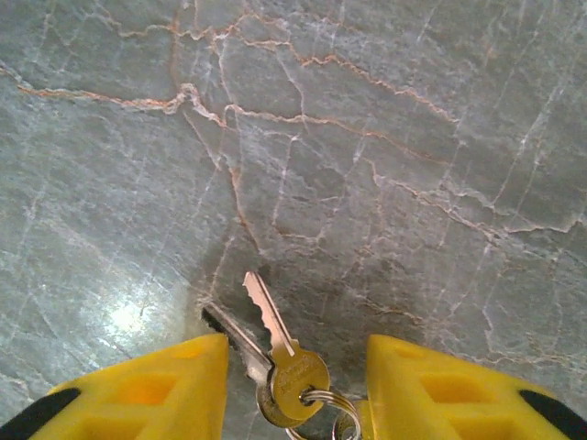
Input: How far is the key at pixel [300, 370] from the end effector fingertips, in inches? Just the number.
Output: 0.2
